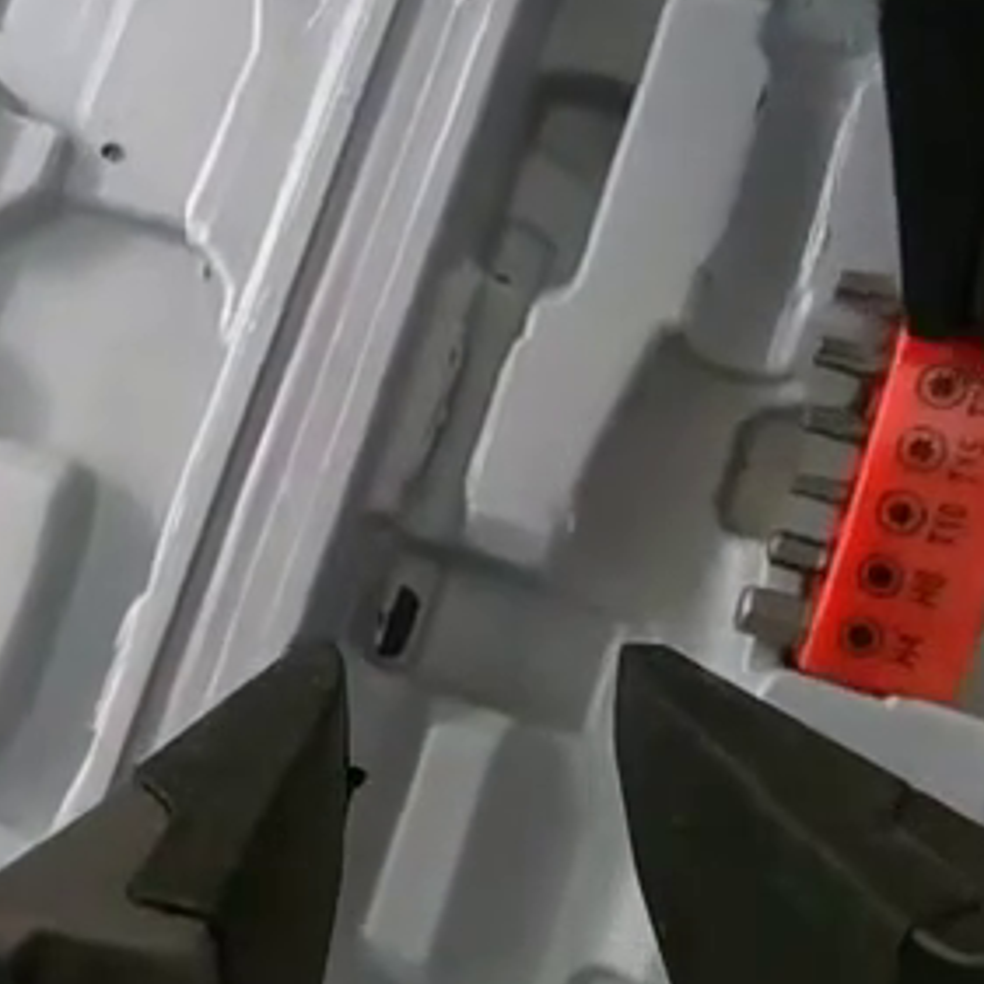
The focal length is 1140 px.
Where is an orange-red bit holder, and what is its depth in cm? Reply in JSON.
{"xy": [919, 527], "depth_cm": 12.4}
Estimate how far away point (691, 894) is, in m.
0.087
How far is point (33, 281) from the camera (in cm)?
17.4
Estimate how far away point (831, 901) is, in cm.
6.6
